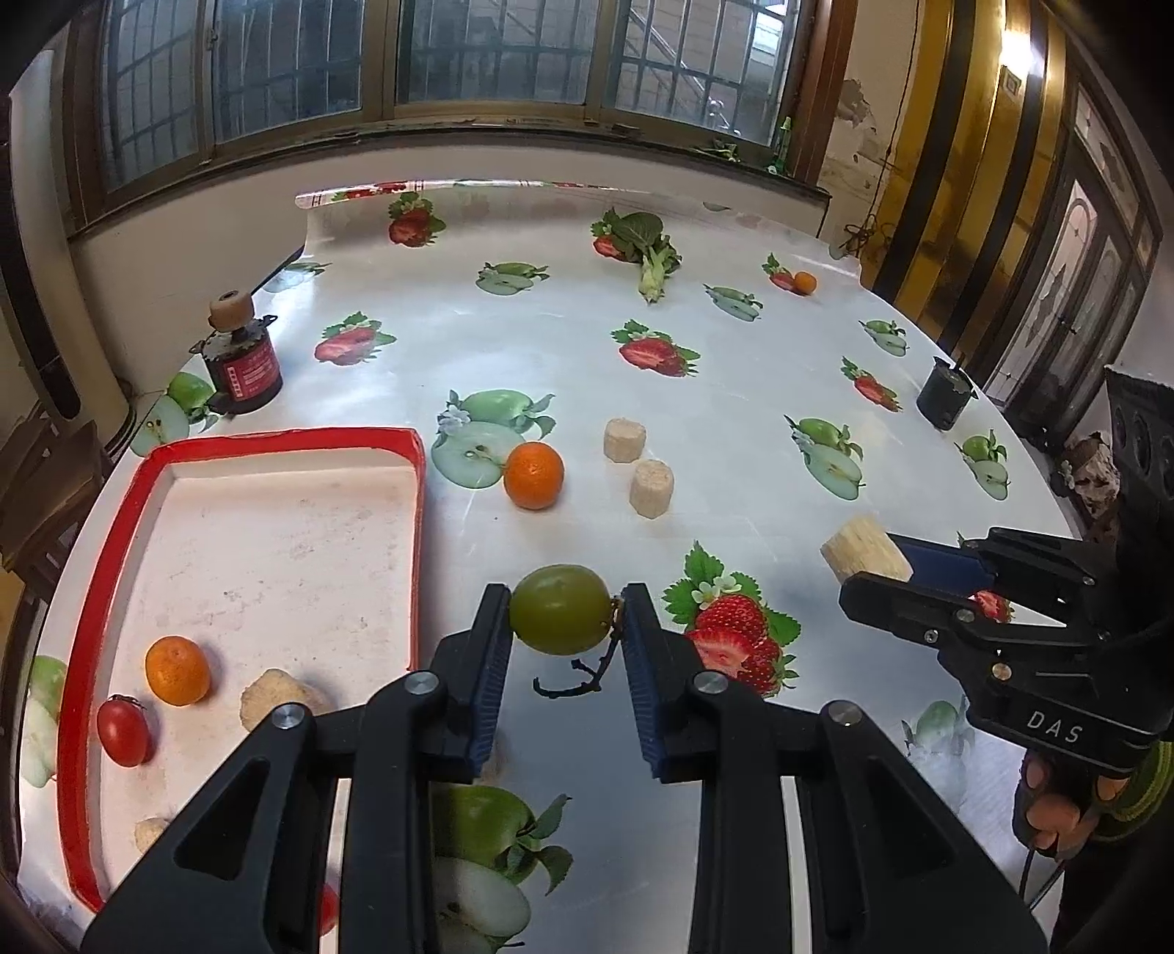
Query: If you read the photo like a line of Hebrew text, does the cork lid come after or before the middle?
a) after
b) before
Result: a) after
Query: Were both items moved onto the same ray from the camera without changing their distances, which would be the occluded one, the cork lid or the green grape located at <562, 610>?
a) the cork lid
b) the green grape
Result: a) the cork lid
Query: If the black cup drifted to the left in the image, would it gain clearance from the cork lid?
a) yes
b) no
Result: b) no
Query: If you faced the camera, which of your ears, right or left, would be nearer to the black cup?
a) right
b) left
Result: b) left
